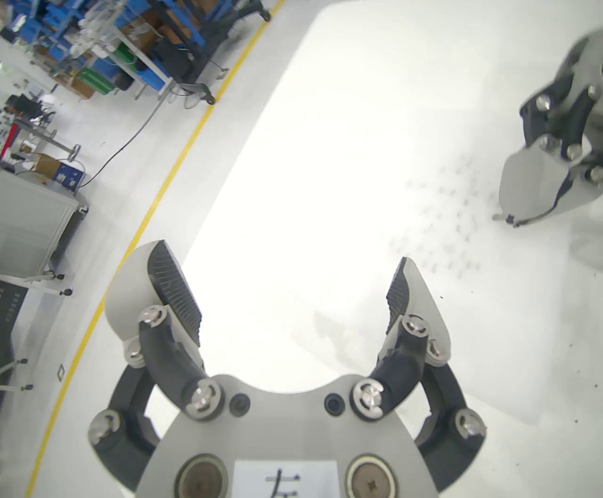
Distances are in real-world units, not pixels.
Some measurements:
> Distance, point <347, 351> to point <397, 216>?
6.6 inches
> What depth would a depth sensor at the camera report for point <442, 24>?
12.5 inches
> what depth is point <83, 263> at
80.1 inches
> Do you think point <196, 65> or point <347, 351> is closer to the camera?
point <347, 351>
> How much greater is the camera distance to point <312, 38> than to point <397, 216>?
6.5 inches
> What's the depth to point <318, 258>?
11.6 inches
> Using depth, how far is point <442, 24> from point <318, 258>?
16.4 inches
